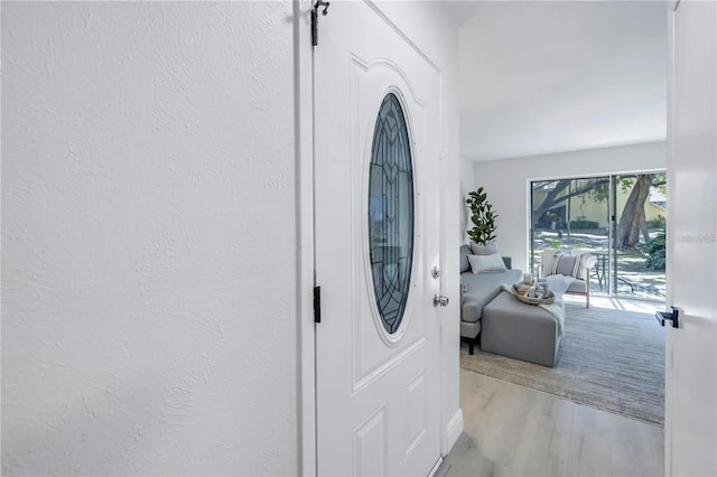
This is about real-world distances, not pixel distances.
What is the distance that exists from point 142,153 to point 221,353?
1.39 feet

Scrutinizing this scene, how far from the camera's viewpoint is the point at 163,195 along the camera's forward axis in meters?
0.59

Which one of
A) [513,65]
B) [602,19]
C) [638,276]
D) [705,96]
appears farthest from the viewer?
[638,276]

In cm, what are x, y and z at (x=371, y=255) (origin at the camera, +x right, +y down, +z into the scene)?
(5, 6, 117)

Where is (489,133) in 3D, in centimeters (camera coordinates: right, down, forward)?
(180, -145, 441)

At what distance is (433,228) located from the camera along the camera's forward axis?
5.23 ft

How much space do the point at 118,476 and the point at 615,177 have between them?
22.1ft

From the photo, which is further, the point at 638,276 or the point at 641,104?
the point at 638,276

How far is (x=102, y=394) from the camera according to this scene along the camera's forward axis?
1.70ft

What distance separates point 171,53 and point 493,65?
2.56 meters

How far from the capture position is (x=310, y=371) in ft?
2.92

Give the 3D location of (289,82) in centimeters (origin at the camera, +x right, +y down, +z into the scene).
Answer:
(-18, -41, 83)

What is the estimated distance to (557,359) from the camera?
2988 millimetres

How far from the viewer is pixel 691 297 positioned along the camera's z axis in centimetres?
104

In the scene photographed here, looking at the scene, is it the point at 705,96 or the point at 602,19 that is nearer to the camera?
the point at 705,96

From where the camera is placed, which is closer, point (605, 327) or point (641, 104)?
point (641, 104)

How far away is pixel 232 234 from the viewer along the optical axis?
2.32 ft

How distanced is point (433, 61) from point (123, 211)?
1515mm

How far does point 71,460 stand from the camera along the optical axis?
49cm

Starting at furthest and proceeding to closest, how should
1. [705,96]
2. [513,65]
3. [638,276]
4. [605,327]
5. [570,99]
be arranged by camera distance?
1. [638,276]
2. [605,327]
3. [570,99]
4. [513,65]
5. [705,96]

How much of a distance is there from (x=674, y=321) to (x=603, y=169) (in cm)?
515

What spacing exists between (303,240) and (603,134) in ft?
17.1

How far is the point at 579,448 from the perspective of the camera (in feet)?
6.07
